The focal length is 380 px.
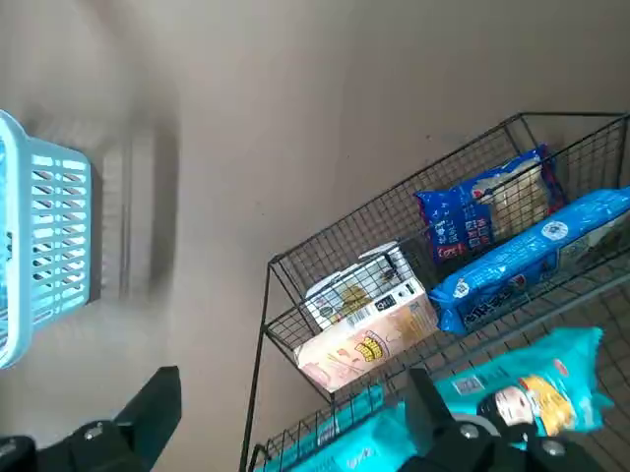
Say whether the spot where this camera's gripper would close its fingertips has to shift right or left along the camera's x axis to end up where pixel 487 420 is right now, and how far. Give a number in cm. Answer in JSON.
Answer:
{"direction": "right", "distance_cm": 9.9}

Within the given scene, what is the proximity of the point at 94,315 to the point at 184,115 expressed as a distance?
0.362 metres

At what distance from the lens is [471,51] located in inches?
21.33

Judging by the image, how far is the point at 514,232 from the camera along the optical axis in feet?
1.720

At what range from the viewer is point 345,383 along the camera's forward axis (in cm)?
44.0

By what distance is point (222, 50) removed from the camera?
1.873ft

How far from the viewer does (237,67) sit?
572 millimetres

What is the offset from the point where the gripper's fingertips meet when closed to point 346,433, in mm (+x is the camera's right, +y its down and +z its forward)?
(25, 57, 60)

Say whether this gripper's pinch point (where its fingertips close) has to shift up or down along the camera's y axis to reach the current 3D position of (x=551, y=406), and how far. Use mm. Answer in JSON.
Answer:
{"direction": "down", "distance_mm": 34}

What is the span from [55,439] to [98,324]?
22.9 centimetres

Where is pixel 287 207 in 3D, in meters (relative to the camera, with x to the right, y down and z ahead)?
(-0.044, -0.046, 0.589)

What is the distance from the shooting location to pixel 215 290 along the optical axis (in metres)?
0.612

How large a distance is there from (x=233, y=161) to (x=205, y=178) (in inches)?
2.07

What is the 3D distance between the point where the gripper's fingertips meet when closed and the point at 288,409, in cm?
52.4

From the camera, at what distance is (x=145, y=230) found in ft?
2.000

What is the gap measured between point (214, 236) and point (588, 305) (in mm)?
575

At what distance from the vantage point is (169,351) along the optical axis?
629 mm

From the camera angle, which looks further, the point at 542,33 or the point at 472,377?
the point at 542,33

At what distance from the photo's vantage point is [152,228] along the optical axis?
60.8 centimetres

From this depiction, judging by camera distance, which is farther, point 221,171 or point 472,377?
point 221,171

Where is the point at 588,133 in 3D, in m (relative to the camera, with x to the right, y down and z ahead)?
(0.387, -0.149, 0.538)

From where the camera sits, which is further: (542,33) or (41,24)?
(41,24)

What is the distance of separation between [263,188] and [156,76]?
239 millimetres

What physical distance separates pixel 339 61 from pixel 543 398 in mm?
506

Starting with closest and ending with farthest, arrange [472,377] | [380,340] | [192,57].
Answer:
[472,377] → [380,340] → [192,57]

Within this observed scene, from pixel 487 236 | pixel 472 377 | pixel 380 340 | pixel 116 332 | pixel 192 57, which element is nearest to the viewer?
pixel 472 377

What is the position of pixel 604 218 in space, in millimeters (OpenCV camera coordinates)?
(277, -18, 363)
